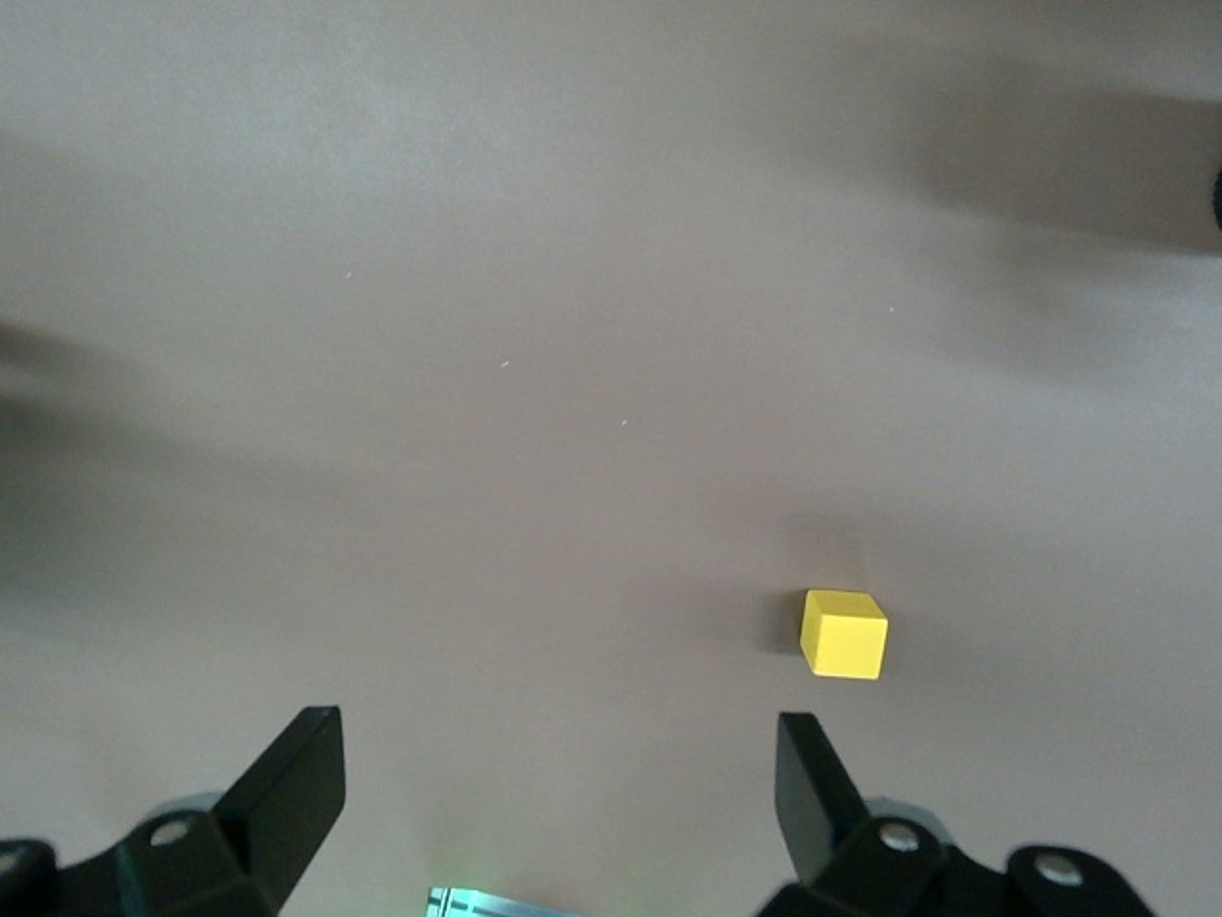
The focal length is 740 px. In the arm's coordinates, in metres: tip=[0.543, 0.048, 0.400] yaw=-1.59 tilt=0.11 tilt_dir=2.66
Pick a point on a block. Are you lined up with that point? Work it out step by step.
Block: at (842, 633)
Going straight down, the gripper lands at: (620, 427)
Gap right in the picture ≈ 0.164 m
Gap up in the picture ≈ -0.149 m
Picture right, in the arm's axes = (cos(yaw), sin(yaw)) = (cos(-1.59), sin(-1.59)) = (-0.019, -1.000)
Picture up, in the arm's axes = (-sin(yaw), cos(yaw)) = (1.000, -0.019)
Move = gap right · picture right + gap up · picture up = 0.164 · (-0.019, -1.000) + (-0.149) · (1.000, -0.019) = (-0.152, -0.161) m
Goal = tip + move = (0.543, 0.048) + (-0.152, -0.161) = (0.391, -0.113) m
Length of the move = √((-0.152)² + (-0.161)²) = 0.221 m
Lined up (within 0.02 m)? 0.221 ≥ 0.02, so no
